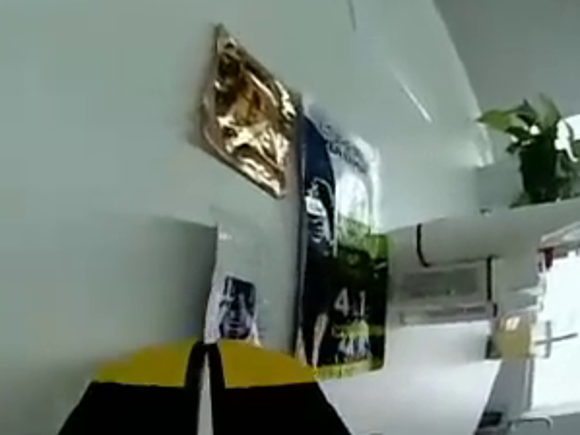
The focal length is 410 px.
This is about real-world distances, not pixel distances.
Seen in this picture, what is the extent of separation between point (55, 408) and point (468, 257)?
24.2 centimetres

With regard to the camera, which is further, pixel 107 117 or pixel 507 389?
pixel 507 389

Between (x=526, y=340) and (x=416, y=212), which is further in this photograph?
(x=526, y=340)

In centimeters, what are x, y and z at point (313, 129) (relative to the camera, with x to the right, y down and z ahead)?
(1.3, -4.7, 21.7)

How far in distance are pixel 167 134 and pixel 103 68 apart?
0.105 ft

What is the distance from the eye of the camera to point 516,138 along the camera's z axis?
983 mm

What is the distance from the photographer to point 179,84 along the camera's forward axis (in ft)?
0.460

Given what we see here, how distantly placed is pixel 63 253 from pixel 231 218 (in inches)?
2.84

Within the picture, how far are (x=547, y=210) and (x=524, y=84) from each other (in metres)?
2.504

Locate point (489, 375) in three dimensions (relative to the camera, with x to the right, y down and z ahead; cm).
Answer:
(63.2, 49.7, 109.4)

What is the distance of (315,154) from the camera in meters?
0.215

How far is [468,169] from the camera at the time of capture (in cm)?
85.7

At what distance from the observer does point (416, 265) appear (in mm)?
271

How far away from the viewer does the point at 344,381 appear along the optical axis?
0.760 feet

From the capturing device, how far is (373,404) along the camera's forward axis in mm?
271

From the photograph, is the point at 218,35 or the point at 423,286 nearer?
the point at 218,35

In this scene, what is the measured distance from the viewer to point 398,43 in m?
0.468

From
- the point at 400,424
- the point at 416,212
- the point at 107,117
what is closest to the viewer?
the point at 107,117

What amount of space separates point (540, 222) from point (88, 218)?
9.79 inches

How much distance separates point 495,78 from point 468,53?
251 mm

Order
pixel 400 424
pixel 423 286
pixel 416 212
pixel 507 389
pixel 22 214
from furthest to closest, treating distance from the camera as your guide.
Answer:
pixel 507 389 → pixel 416 212 → pixel 400 424 → pixel 423 286 → pixel 22 214

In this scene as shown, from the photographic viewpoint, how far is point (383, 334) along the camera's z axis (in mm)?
267

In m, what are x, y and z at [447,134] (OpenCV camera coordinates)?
(0.276, -0.130, 0.664)
